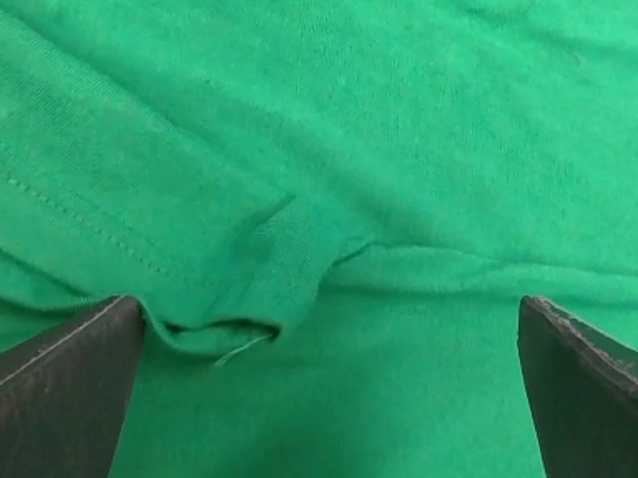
### The surface at (397, 394) — depth?
(A) 0.198 m (B) 0.396 m (C) 0.794 m
A

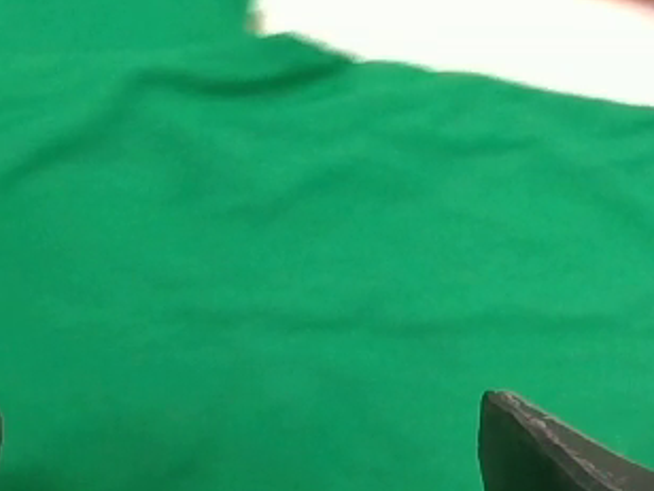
### The surface at (472, 117) — depth?
(A) 3.008 m (B) 0.335 m (C) 0.696 m (D) 1.447 m
B

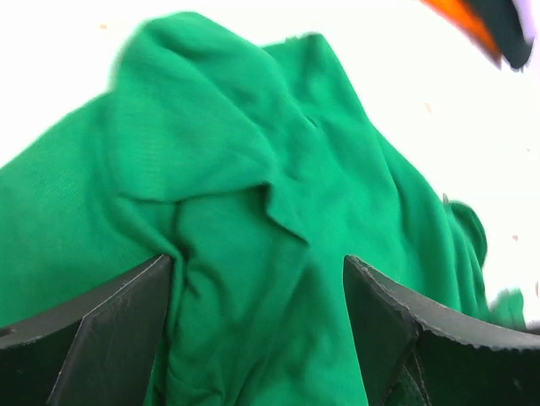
### The surface at (99, 363) — depth?
(A) 0.027 m (B) 0.086 m (C) 0.154 m (D) 0.048 m
B

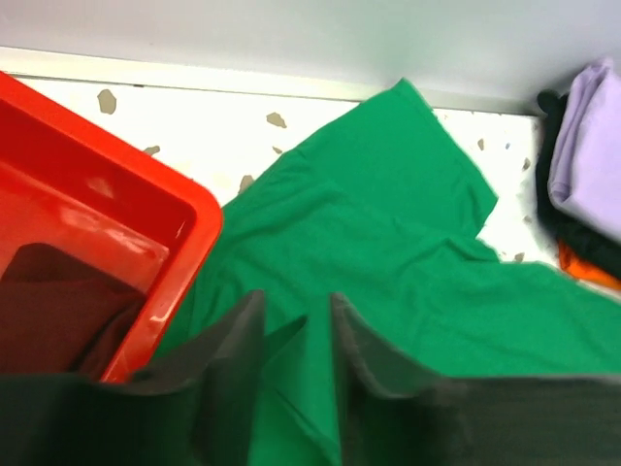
### The surface at (429, 48) — depth?
(A) 0.354 m (B) 0.079 m (C) 0.037 m (D) 0.167 m
A

